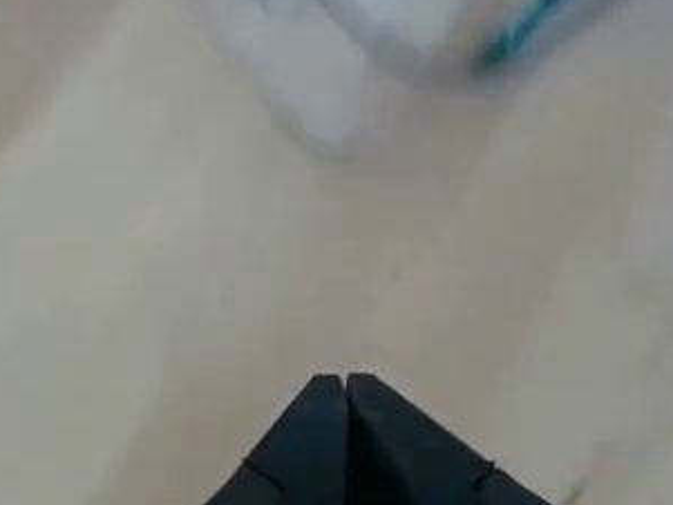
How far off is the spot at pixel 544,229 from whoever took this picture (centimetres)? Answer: Around 28.5cm.
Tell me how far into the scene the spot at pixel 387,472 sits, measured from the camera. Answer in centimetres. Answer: Around 7.7cm.
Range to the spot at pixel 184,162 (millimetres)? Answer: Around 260mm.
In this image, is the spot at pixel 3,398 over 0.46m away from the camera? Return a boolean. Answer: False
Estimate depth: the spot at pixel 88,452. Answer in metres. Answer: Around 0.235m.
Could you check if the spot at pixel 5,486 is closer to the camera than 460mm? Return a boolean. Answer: True
